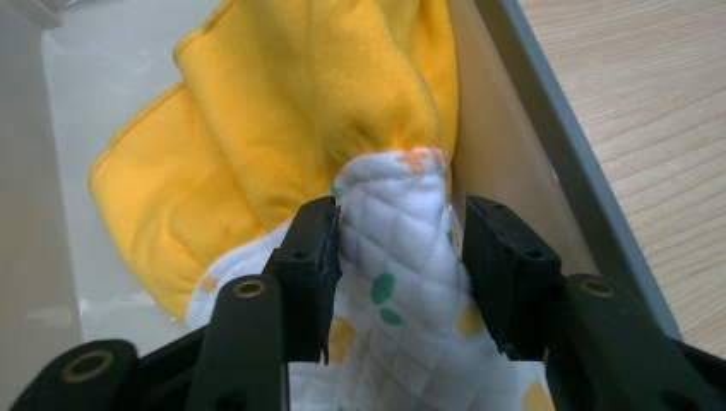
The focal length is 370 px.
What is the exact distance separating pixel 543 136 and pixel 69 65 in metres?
0.22

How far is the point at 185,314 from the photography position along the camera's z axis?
13.9 centimetres

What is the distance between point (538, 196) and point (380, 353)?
64 mm

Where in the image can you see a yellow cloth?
(300, 103)

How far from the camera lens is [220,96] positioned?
5.06 inches

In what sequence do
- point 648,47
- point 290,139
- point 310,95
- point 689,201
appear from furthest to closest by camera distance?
point 648,47, point 689,201, point 290,139, point 310,95

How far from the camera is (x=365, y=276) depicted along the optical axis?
9.0 cm

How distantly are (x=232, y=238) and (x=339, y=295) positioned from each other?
0.05m

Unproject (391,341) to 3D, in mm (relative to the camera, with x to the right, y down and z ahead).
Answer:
(8, 35, 95)

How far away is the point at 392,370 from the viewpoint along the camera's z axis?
0.10 meters

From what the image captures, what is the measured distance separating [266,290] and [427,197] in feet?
0.13

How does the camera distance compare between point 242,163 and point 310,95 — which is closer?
point 310,95

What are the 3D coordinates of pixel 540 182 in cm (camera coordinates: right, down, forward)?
(5.1, -0.6, 10.6)

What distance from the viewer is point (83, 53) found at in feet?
0.62

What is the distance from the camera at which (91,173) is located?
0.499 ft

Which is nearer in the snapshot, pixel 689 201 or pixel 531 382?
pixel 531 382

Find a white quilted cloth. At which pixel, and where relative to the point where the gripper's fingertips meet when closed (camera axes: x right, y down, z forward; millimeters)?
(398, 213), offset (-2, -5, -27)

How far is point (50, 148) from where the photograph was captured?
0.575 feet

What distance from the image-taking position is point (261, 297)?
65 mm
